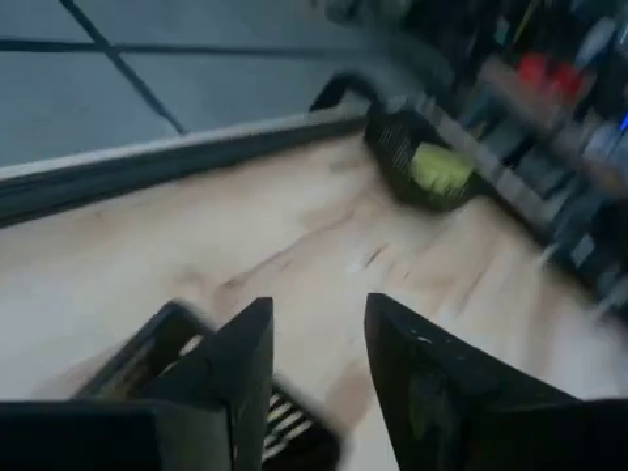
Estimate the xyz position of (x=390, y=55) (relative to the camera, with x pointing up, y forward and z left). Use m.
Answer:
(1.571, 3.757, -0.661)

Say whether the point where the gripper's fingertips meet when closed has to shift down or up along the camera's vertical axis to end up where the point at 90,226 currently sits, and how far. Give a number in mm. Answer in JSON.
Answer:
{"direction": "up", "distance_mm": 26}

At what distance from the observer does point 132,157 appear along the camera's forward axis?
311mm

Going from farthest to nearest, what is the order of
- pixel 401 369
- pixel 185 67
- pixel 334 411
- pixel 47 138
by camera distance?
1. pixel 185 67
2. pixel 47 138
3. pixel 334 411
4. pixel 401 369

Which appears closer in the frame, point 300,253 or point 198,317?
point 198,317

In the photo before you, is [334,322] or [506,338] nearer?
[334,322]

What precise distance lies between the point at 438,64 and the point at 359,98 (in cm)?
348.3

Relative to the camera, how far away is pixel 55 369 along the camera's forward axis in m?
0.204

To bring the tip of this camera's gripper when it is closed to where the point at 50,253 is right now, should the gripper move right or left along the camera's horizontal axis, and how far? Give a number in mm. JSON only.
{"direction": "left", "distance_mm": 161}

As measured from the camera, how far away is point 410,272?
44.0 cm

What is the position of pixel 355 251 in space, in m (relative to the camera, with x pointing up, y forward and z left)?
(-0.016, 0.411, -0.039)

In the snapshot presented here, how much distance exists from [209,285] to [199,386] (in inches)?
9.40

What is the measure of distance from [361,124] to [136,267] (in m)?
0.422

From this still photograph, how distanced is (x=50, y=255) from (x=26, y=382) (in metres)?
0.078

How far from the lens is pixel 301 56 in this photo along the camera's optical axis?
297.8 centimetres

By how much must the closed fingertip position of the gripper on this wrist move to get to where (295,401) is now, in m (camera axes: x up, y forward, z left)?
(-0.064, 0.105, 0.013)

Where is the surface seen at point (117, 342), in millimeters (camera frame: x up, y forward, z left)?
(-60, 231, 111)

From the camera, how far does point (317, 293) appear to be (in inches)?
13.60

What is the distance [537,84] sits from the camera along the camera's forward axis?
1.833 meters

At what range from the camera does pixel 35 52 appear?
1.578 meters

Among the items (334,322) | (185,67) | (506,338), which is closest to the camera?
(334,322)

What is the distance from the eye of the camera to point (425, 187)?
515 millimetres

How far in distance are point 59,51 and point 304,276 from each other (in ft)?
6.067

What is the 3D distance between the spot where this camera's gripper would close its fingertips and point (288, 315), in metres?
0.208

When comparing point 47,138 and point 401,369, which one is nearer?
point 401,369

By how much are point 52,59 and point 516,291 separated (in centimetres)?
184.1

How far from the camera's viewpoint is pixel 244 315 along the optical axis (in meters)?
0.091
